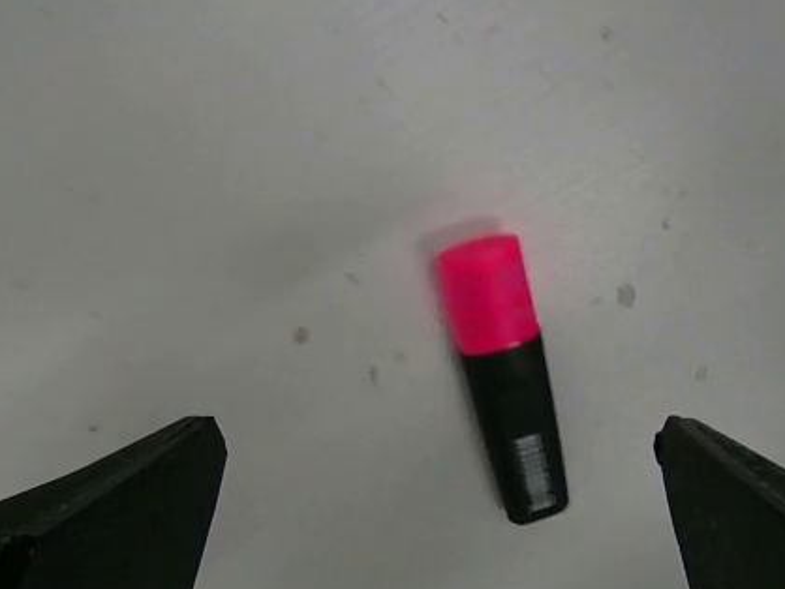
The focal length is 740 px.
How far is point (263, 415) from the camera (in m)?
0.236
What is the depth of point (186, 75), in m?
0.194
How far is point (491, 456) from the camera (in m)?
0.252
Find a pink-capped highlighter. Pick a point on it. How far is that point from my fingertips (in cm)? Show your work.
Where the fingertips would meet: at (440, 432), depth ≈ 14.9 cm
Pink-capped highlighter: at (483, 271), depth ≈ 21.9 cm
Ahead = object depth − fingertip depth = 21.9 − 14.9 = 7.0 cm
Right of the fingertips ≈ 1.0 cm
Down from the fingertips ≈ -4.0 cm
Total distance = √(ahead² + right² + down²) = √(7.0² + 1.0² + (-4.0)²) = 8.1 cm
